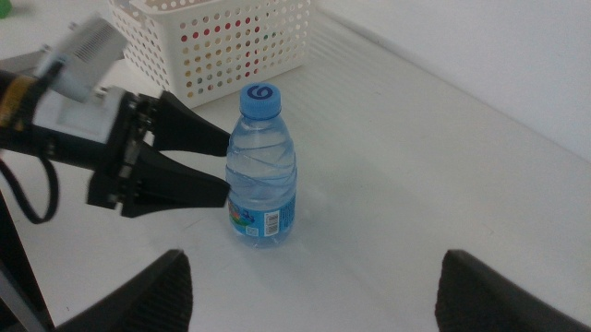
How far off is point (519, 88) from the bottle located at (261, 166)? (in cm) 43.6 cm.
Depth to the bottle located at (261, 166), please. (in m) 0.331 m.
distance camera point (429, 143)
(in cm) 56.0 cm.
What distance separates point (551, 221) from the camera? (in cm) 46.6 cm.
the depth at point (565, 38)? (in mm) 509 mm.
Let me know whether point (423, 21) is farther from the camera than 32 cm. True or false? True.
